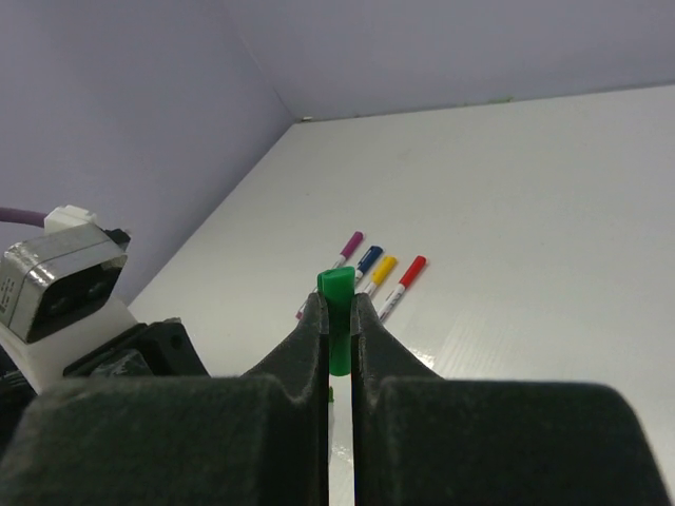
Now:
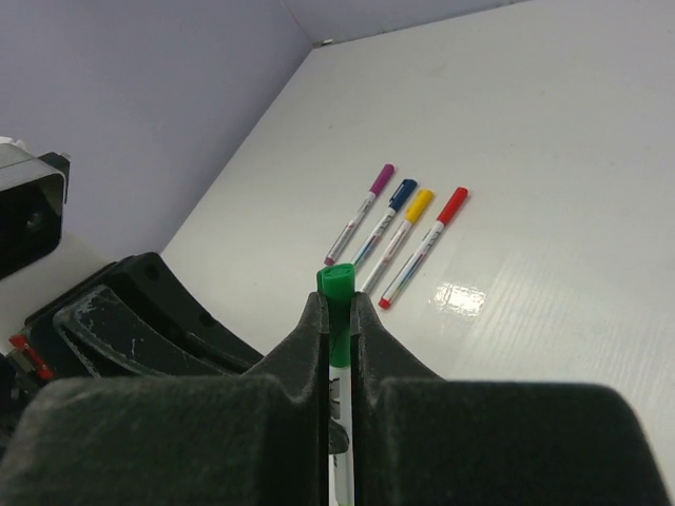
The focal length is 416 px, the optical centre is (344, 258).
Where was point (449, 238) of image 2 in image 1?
[409, 299]
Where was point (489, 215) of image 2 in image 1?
[444, 281]
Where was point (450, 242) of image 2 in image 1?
[410, 303]
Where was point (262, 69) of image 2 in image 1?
[245, 137]
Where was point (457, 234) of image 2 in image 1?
[416, 296]
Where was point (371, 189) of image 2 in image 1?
[342, 252]
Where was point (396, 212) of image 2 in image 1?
[363, 274]
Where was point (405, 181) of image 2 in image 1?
[372, 248]
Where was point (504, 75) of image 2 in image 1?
[459, 164]
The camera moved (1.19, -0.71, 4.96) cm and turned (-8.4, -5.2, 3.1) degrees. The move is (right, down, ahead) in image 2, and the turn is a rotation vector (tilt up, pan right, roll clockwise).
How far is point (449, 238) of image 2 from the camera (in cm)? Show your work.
In image 1: (409, 299)
Lens distortion: small
Corrected for the turn = (409, 299) rotated by (8.4, 5.2, -3.1) degrees = (449, 233)
Shift in y = 233 - 238 = -5 px, too small to triangulate
Depth by eye ≈ 39.4 cm
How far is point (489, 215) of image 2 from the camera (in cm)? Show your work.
In image 1: (444, 281)
Lens distortion: small
Corrected for the turn = (444, 281) rotated by (8.4, 5.2, -3.1) degrees = (485, 213)
Shift in x = 485 - 489 = -4 px, too small to triangulate
Depth by eye ≈ 38.3 cm
